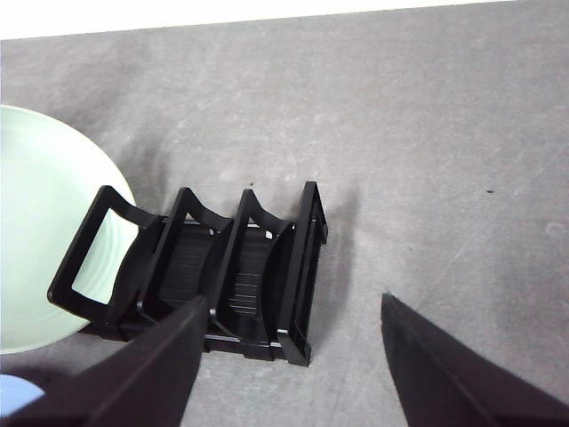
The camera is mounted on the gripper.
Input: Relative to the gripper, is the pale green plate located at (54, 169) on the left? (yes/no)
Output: Yes
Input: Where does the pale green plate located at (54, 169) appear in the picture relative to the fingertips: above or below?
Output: Above
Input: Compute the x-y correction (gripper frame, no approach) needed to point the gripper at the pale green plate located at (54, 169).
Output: 219 millimeters to the left / 26 millimeters down
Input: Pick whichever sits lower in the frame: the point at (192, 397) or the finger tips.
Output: The point at (192, 397)
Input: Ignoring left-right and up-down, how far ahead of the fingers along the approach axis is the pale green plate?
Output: About 258 millimeters
